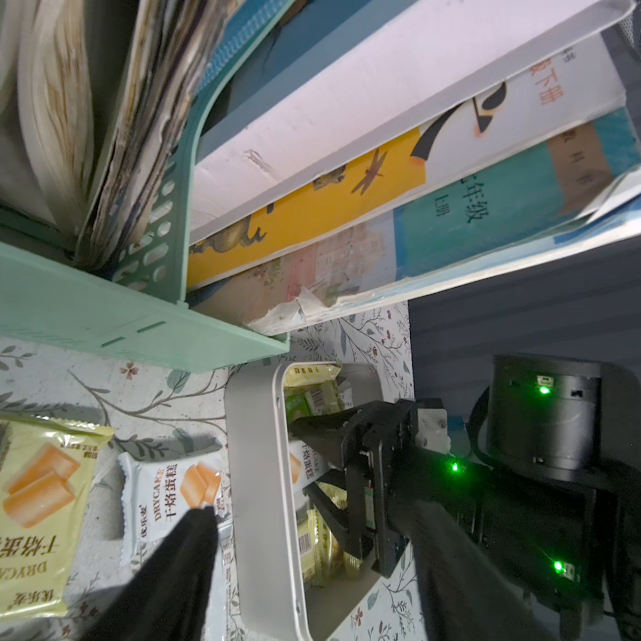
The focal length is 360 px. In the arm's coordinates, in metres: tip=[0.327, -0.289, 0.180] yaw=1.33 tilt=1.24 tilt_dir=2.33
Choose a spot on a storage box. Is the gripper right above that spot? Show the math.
Storage box: at (287, 610)
Going straight down, the gripper lands at: (45, 516)
Gap right in the image ≈ 0.150 m
Gap up in the image ≈ -0.057 m
Image right, in the arm's axes = (cos(yaw), sin(yaw)) = (cos(1.33), sin(1.33)) = (0.238, 0.971)
Image up, in the arm's axes = (-sin(yaw), cos(yaw)) = (-0.971, 0.238)
Move = gap right × image right + gap up × image up = 0.150 × (0.238, 0.971) + (-0.057) × (-0.971, 0.238) = (0.091, 0.132) m
New position = tip + move = (0.327, -0.289) + (0.091, 0.132) = (0.418, -0.157) m
Distance to move = √(0.091² + 0.132²) = 0.160 m
Lined up (within 0.02 m)? 0.160 ≥ 0.02, so no
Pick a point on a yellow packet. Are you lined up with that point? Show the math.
Yellow packet: at (23, 535)
Going straight down, the gripper lands at: (45, 516)
Gap right in the image ≈ -0.006 m
Gap up in the image ≈ -0.008 m
Image right, in the arm's axes = (cos(yaw), sin(yaw)) = (cos(1.33), sin(1.33)) = (0.238, 0.971)
Image up, in the arm's axes = (-sin(yaw), cos(yaw)) = (-0.971, 0.238)
Move = gap right × image right + gap up × image up = -0.006 × (0.238, 0.971) + (-0.008) × (-0.971, 0.238) = (0.006, -0.008) m
New position = tip + move = (0.327, -0.289) + (0.006, -0.008) = (0.333, -0.297) m
Distance to move = √(0.006² + (-0.008)²) = 0.010 m
Lined up (within 0.02 m)? 0.010 < 0.02, so yes
